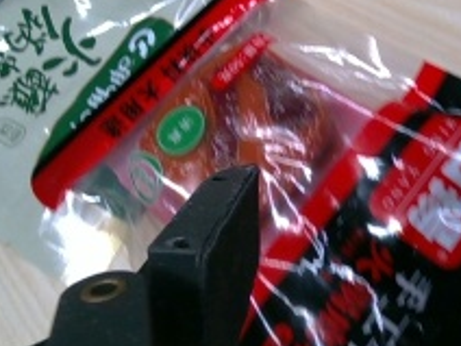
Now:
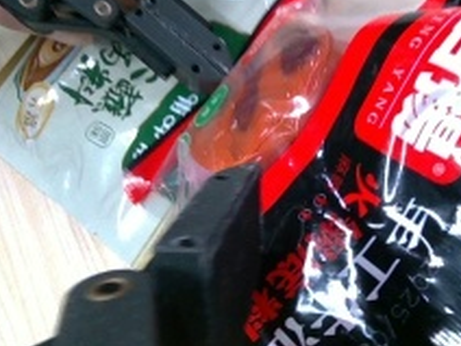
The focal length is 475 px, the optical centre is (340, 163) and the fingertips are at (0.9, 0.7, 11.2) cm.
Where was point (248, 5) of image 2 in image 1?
[185, 3]
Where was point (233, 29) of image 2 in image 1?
[169, 27]
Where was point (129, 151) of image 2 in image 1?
[42, 151]
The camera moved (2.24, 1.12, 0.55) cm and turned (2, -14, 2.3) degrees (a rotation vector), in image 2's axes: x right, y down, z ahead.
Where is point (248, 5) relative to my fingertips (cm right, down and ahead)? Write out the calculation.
Same point in image 1: (185, 3)
Lens distortion: small
With the camera's turn undone = (185, 3) rotated by (-2, 14, -2.3) degrees = (302, 32)
Parallax in x = 302 − 248 = 54 px
Pixels from centre = 302 − 340 = -38 px
Depth = (focal length × move right − pixels from centre × move ahead) ÷ parallax = (475 × 2.24 − (-38) × 0.55) ÷ 54 = (1064 − (-20.9)) ÷ 54 = 1084.9 ÷ 54 = 20.1 cm
Right of the camera = (x − centre x) × depth ÷ focal length = (248 − 340) × 20.1 ÷ 475 = -3.9 cm
Down from the camera = (y − centre y) × depth ÷ focal length = (5 − 163) × 20.1 ÷ 475 = -6.7 cm
From the fingertips = (right, down, depth) − fingertips = (-3.9, -6.7, 20.1) − (0.9, 0.7, 11.2) = (-4.8, -7.4, 8.9) cm
If I closed now, would that point be between the fingertips? no
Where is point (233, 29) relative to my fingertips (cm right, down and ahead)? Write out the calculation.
Same point in image 1: (169, 27)
Lens distortion: small
With the camera's turn undone = (169, 27) rotated by (-2, 14, -2.3) degrees = (288, 56)
Parallax in x = 288 − 233 = 55 px
Pixels from centre = 288 − 340 = -52 px
Depth = (focal length × move right − pixels from centre × move ahead) ÷ parallax = (475 × 2.24 − (-52) × 0.55) ÷ 55 = (1064 − (-28.6)) ÷ 55 = 1092.6 ÷ 55 = 19.9 cm
Right of the camera = (x − centre x) × depth ÷ focal length = (233 − 340) × 19.9 ÷ 475 = -4.5 cm
Down from the camera = (y − centre y) × depth ÷ focal length = (29 − 163) × 19.9 ÷ 475 = -5.6 cm
From the fingertips = (right, down, depth) − fingertips = (-4.5, -5.6, 19.9) − (0.9, 0.7, 11.2) = (-5.4, -6.3, 8.7) cm
If I closed now, would that point be between the fingertips? no
